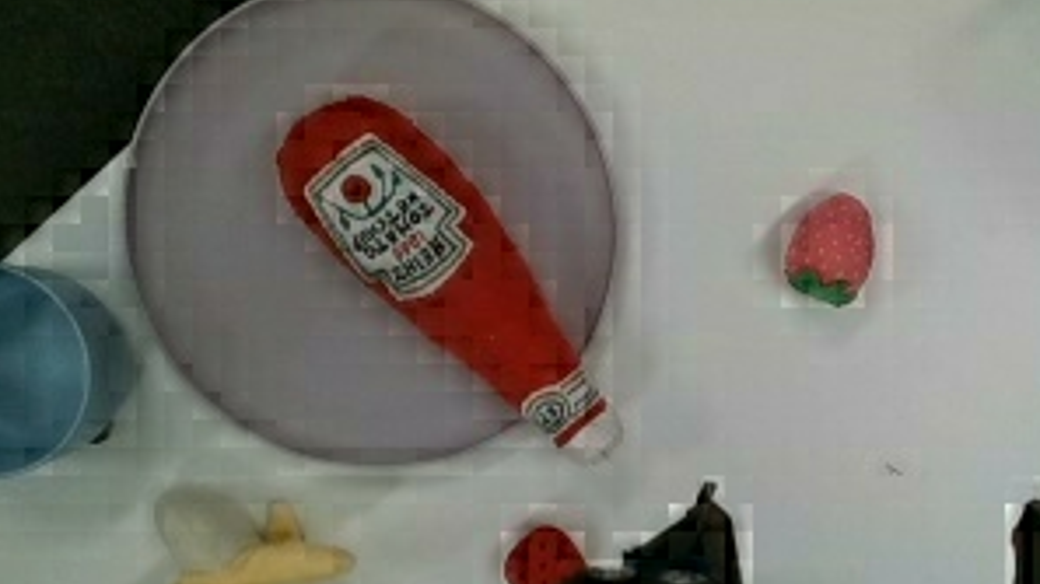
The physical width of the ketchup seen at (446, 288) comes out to 6cm.
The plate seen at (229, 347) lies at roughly 53cm from the camera.
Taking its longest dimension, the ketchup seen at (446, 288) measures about 19cm.
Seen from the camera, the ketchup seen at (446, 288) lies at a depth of 49cm.
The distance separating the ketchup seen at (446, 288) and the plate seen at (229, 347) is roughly 13cm.
